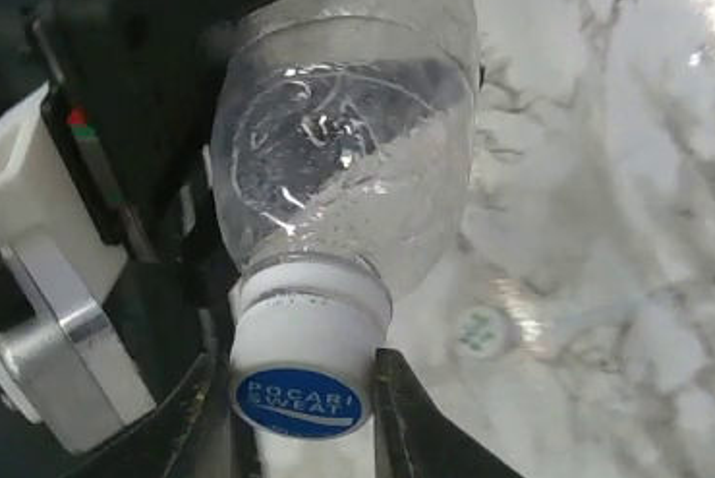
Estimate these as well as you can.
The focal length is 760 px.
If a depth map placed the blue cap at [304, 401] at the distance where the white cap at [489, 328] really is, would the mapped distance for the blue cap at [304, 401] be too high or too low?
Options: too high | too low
too high

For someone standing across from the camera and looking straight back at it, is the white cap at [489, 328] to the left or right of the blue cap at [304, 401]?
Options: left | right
left

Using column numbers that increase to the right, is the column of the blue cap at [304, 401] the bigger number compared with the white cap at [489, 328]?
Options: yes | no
no

